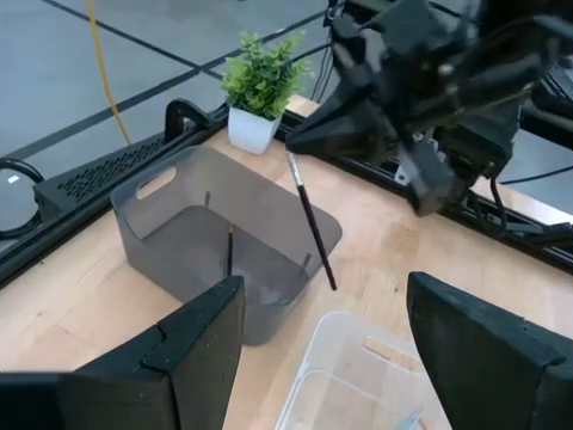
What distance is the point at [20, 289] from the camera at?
35.2 centimeters
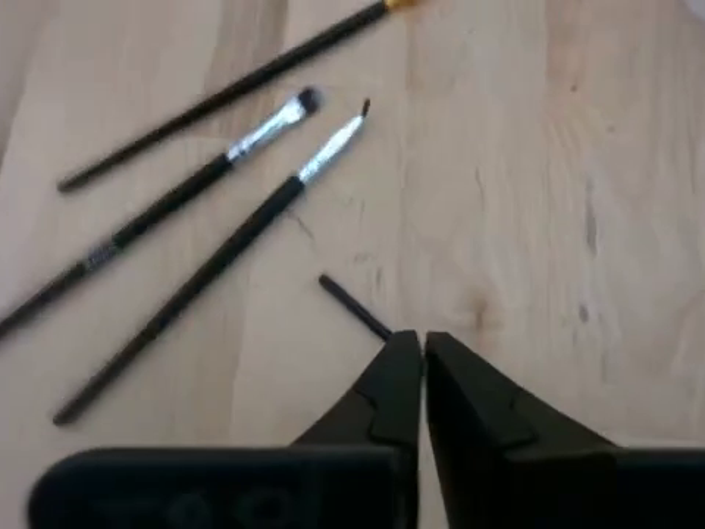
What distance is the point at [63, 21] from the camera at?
18.9 centimeters
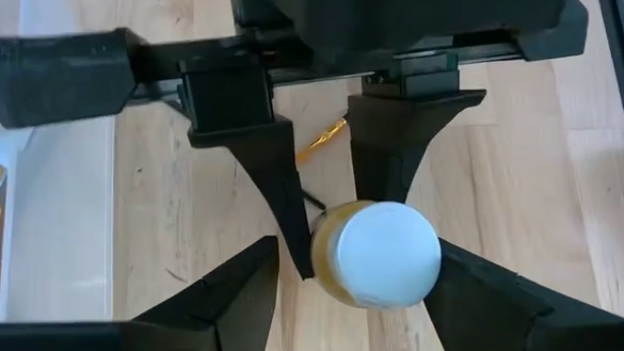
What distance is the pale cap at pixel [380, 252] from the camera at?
8.6 centimeters
